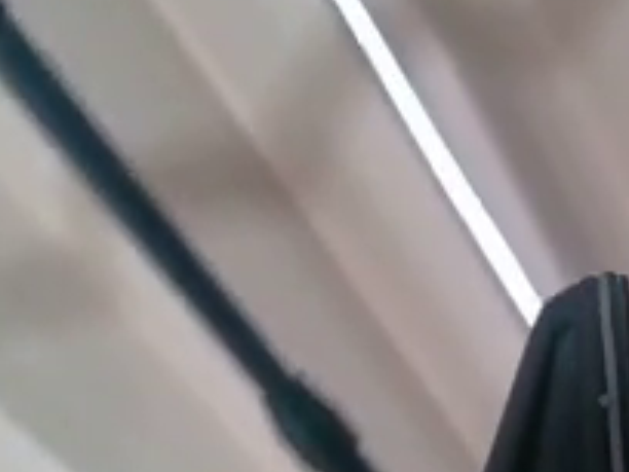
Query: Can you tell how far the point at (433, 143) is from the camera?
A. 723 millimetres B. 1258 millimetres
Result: A
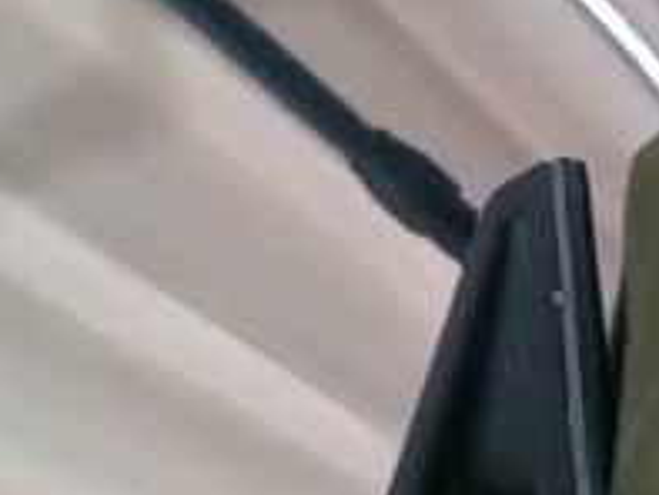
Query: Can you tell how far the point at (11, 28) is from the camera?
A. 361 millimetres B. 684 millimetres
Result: B
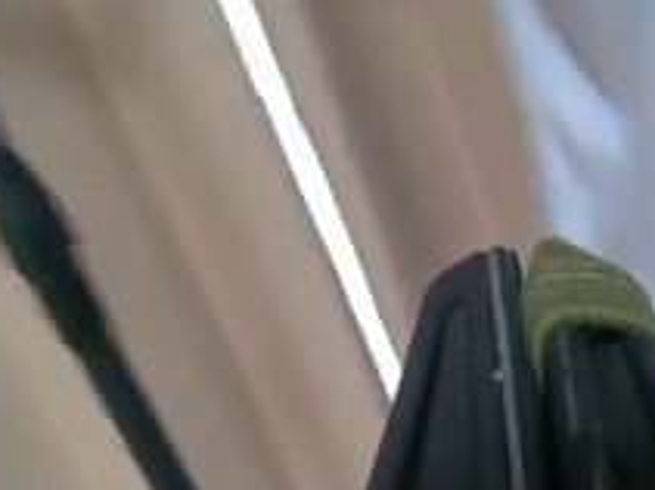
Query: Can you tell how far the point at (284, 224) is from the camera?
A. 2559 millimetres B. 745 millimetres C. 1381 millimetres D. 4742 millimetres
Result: B
